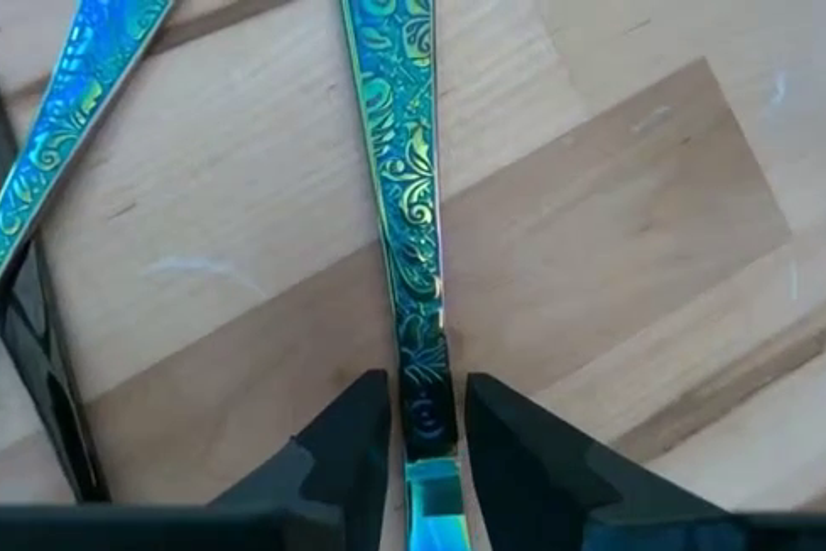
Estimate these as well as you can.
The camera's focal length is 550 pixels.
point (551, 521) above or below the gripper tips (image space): below
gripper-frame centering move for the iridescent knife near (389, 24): 0.009 meters left, 0.069 meters up
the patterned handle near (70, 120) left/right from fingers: 0.067 meters left
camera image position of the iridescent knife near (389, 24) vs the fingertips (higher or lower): higher
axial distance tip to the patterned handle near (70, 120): 0.010 meters
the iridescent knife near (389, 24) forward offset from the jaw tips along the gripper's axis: 0.021 meters
